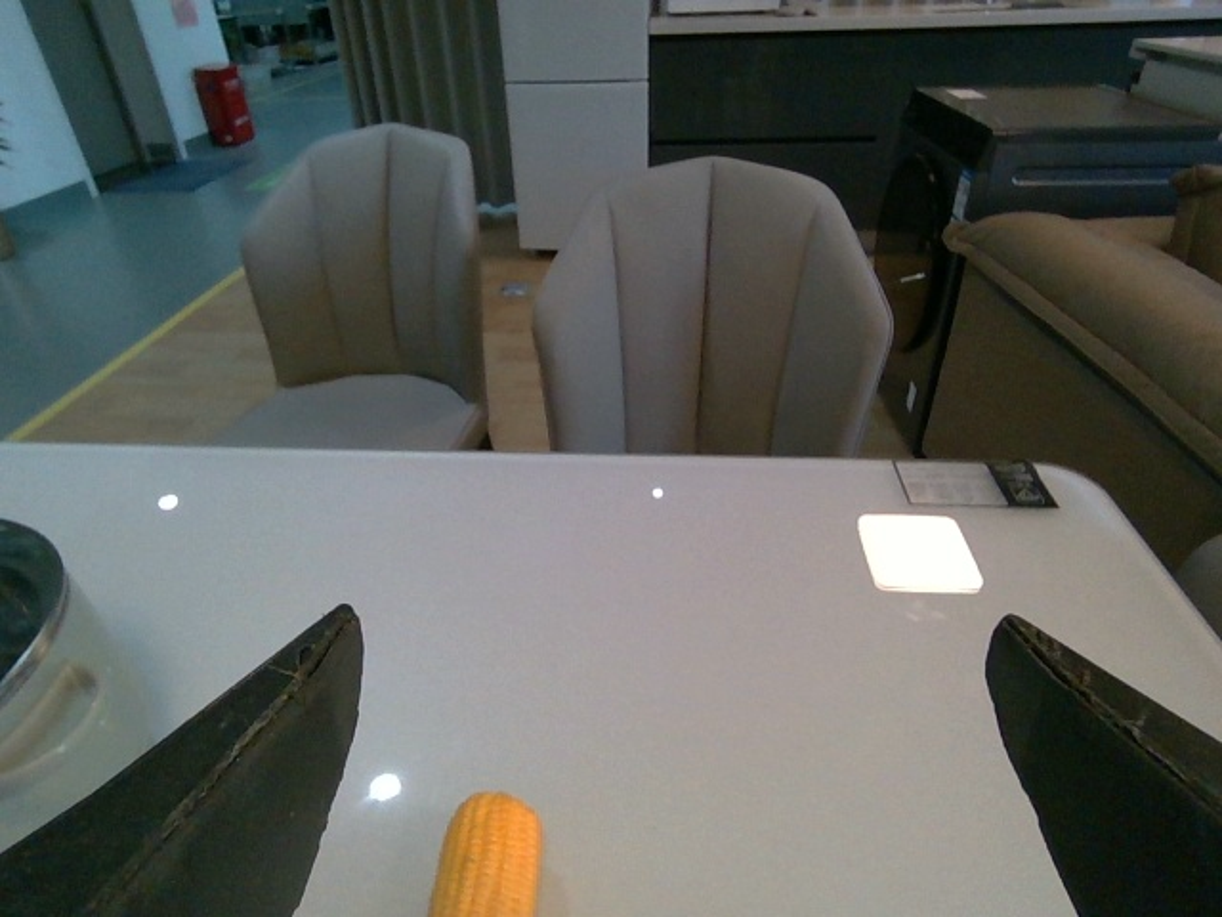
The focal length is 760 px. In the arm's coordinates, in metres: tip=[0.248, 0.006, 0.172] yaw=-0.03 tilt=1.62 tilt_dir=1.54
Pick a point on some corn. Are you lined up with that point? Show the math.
Corn: at (489, 856)
Where the gripper would land if lowered straight down: below the picture
Gap right in the picture ≈ -0.078 m
Gap up in the picture ≈ 0.165 m
Picture right, in the arm's axes = (cos(yaw), sin(yaw)) = (cos(-0.03), sin(-0.03)) = (1.000, -0.030)
Picture up, in the arm's axes = (-sin(yaw), cos(yaw)) = (0.030, 1.000)
Move = gap right · picture right + gap up · picture up = -0.078 · (1.000, -0.030) + 0.165 · (0.030, 1.000) = (-0.073, 0.167) m
Target = tip + move = (0.248, 0.006) + (-0.073, 0.167) = (0.175, 0.173) m
Distance to move = √((-0.073)² + 0.167²) = 0.182 m
Lined up (within 0.02 m)? 0.182 ≥ 0.02, so no
